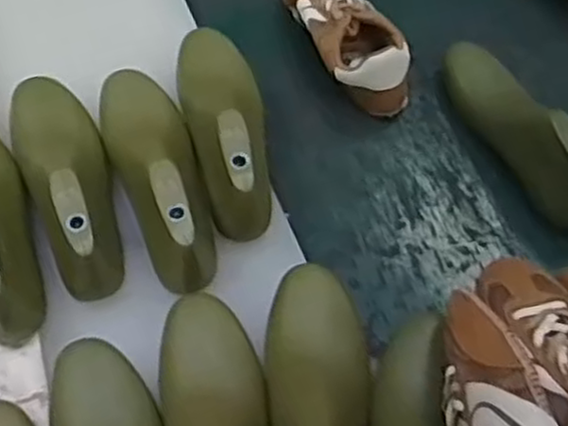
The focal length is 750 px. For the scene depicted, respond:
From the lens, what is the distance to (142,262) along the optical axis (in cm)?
63.2

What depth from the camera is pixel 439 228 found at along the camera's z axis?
2.406 feet

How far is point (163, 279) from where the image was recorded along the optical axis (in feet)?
2.000

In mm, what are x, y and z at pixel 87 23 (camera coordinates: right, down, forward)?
(-212, -204, 772)

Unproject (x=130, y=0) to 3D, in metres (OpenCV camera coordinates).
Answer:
(-0.170, -0.235, 0.793)

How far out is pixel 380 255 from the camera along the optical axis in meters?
0.710

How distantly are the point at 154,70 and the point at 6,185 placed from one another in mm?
205

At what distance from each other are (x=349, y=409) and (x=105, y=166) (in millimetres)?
291

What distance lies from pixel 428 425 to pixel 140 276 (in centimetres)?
25.4

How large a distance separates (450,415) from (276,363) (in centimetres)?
13.2

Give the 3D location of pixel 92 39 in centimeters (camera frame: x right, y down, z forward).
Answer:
(-20.4, -18.4, 76.0)

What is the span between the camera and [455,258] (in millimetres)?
717

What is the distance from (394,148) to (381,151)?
0.016 meters

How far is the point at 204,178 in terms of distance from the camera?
655 mm

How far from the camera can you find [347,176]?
2.446 ft

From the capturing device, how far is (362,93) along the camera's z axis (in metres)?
0.777

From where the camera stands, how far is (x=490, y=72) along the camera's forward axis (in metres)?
0.774
